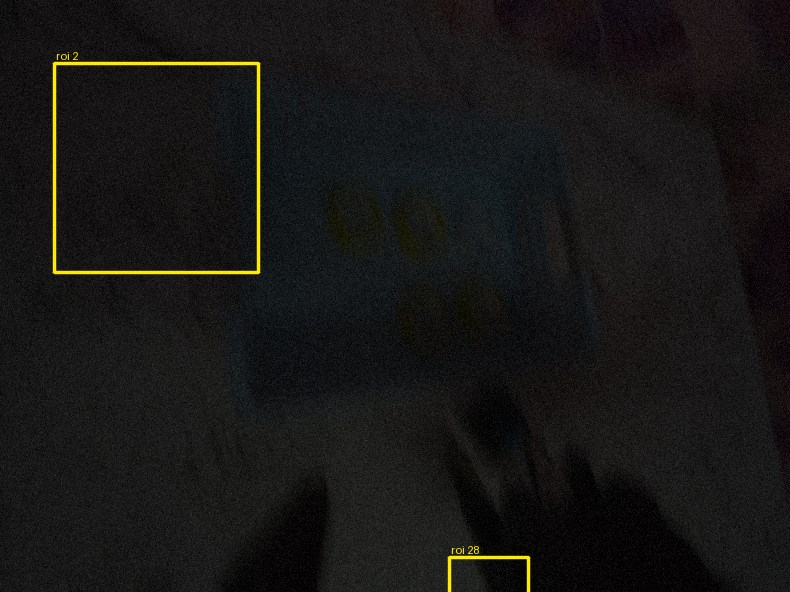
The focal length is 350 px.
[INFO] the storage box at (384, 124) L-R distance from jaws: 2.8 centimeters left
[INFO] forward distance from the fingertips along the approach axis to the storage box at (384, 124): 26.1 centimeters
